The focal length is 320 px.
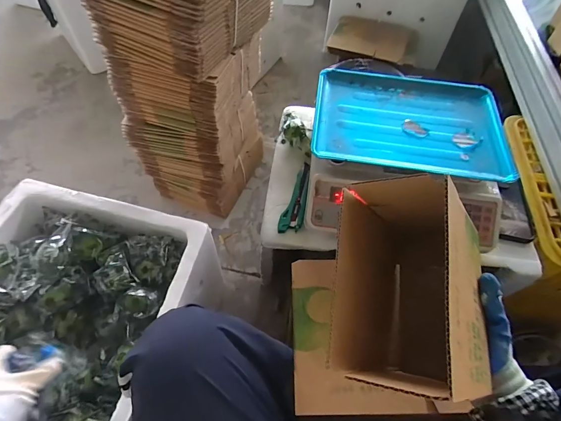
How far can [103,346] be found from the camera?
1.711 ft

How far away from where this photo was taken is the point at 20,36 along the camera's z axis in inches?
56.38

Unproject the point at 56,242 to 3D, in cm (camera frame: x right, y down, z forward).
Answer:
(-35.2, 5.1, 51.1)

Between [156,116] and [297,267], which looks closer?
[297,267]

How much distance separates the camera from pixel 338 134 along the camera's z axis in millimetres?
577

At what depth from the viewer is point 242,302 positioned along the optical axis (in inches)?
33.31

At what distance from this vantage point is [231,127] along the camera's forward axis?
0.795 m

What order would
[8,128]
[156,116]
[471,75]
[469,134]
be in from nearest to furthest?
[469,134], [156,116], [8,128], [471,75]

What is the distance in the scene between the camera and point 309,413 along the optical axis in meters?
0.422

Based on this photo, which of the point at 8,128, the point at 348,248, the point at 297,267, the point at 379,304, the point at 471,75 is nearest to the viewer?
the point at 348,248

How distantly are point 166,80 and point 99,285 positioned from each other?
38.2cm

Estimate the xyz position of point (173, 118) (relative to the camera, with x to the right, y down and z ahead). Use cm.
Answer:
(-22.3, -19.2, 67.8)

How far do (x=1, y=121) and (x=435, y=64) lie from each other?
5.845ft

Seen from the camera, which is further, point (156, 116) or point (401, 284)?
point (156, 116)

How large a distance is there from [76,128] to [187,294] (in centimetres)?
94.8

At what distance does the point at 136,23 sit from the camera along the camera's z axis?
20.67 inches

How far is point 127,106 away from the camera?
0.685m

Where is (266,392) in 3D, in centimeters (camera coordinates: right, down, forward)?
(-1.6, 21.5, 38.1)

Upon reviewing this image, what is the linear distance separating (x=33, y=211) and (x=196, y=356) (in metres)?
0.503

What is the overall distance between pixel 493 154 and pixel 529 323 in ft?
1.661

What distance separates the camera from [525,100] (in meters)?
0.860

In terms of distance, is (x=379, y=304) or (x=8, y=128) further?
(x=8, y=128)

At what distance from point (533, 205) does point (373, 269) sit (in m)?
0.553
